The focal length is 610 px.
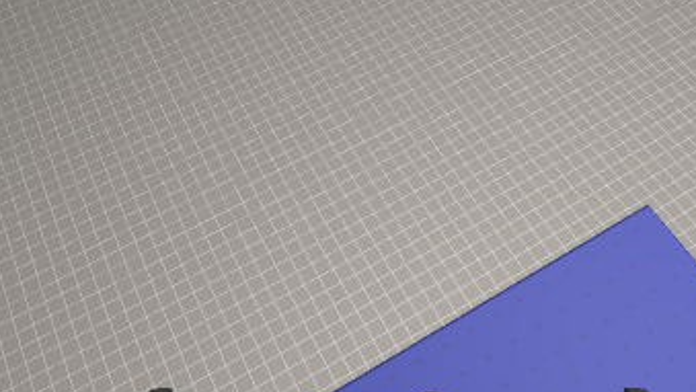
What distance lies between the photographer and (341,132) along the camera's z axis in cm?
134.0

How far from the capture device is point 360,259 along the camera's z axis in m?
1.21

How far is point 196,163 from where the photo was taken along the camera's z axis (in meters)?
1.34

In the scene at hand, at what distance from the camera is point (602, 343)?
340 millimetres

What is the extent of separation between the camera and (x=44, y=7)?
5.171ft

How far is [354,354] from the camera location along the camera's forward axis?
1131 mm

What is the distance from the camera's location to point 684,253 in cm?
35.8

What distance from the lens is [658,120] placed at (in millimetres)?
1283
